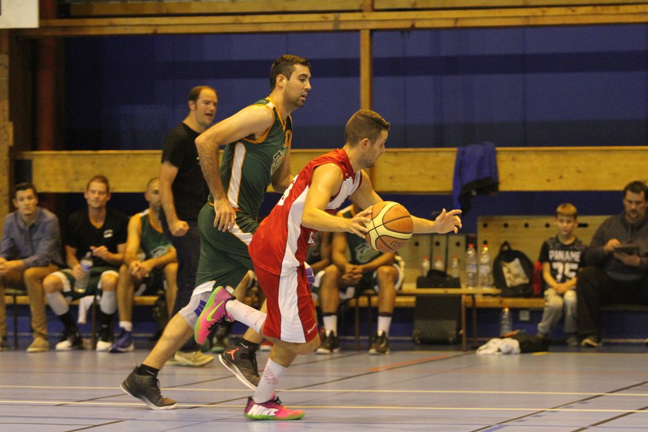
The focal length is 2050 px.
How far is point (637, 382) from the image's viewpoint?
12.5 m

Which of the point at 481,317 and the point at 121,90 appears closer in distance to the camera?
the point at 481,317

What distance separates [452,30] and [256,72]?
7.90 feet

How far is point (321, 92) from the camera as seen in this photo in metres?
22.4

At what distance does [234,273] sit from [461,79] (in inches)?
450

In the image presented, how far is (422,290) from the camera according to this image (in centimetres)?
1852

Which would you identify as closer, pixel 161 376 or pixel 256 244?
pixel 256 244

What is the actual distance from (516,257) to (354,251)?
172 cm

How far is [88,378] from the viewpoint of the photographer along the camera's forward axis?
13.4m

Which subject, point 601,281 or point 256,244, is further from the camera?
point 601,281

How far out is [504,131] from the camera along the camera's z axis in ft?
70.9

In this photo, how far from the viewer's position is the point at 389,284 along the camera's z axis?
17.3m

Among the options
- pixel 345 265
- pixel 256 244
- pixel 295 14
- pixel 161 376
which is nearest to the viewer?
pixel 256 244

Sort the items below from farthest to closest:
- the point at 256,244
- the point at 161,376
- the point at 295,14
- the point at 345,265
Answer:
the point at 295,14
the point at 345,265
the point at 161,376
the point at 256,244

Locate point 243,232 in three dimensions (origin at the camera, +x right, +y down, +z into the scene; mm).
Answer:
(-417, 83, 10523)

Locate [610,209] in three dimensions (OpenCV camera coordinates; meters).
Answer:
(2.96, -0.06, 21.09)

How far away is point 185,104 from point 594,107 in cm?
459

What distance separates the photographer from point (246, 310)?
996cm

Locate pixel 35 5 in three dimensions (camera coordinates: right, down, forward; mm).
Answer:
(-2785, -2036, 19781)

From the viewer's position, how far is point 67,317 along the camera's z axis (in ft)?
59.9

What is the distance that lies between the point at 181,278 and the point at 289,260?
4998mm

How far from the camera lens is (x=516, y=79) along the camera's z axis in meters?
21.6

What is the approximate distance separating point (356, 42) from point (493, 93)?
5.44 feet
